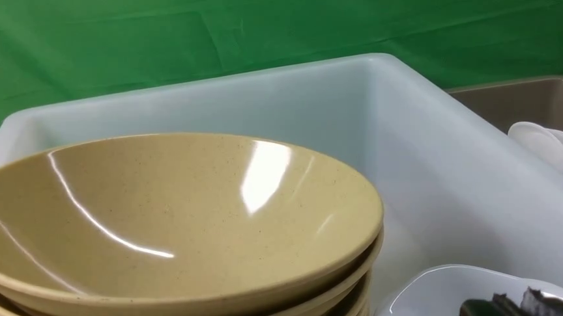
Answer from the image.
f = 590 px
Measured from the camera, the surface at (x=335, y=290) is 0.258 m away.
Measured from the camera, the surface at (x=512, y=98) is 0.692 m away.
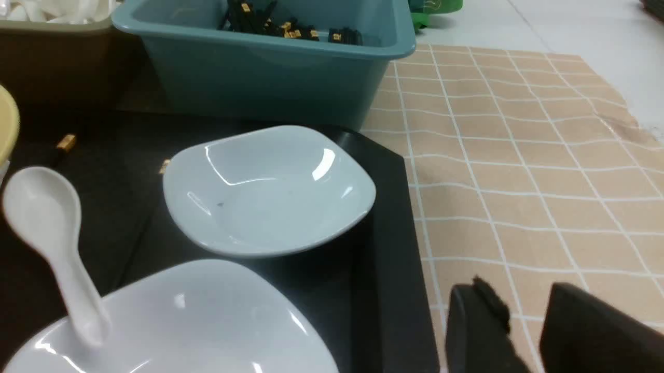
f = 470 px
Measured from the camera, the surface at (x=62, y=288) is 0.229 m away.
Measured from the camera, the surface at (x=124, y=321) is 0.228 m away.
